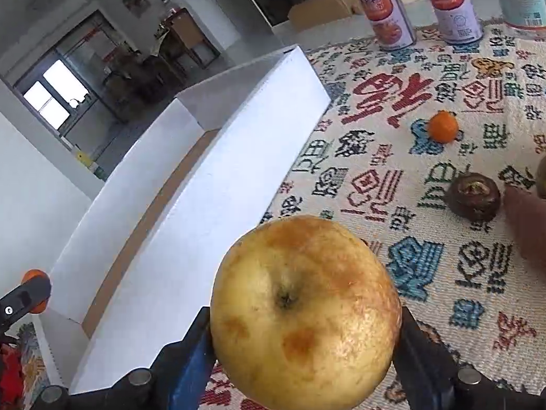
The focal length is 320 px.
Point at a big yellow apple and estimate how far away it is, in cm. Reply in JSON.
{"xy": [304, 307], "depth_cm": 8.8}
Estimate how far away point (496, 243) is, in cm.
20.4
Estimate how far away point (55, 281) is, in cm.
40.1
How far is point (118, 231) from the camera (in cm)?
48.8
